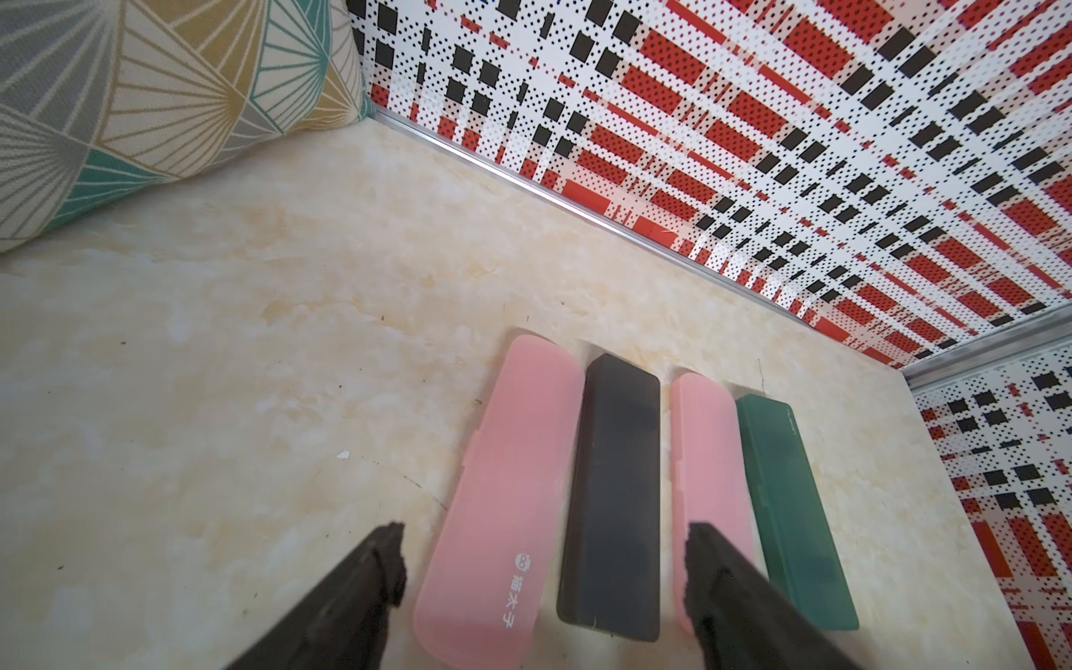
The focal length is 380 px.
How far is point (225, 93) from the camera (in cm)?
22.6
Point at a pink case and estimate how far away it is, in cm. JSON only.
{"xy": [482, 589], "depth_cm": 24.1}
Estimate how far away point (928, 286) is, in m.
0.548
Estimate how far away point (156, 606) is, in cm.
18.4
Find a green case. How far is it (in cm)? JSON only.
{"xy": [805, 573], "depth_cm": 33.1}
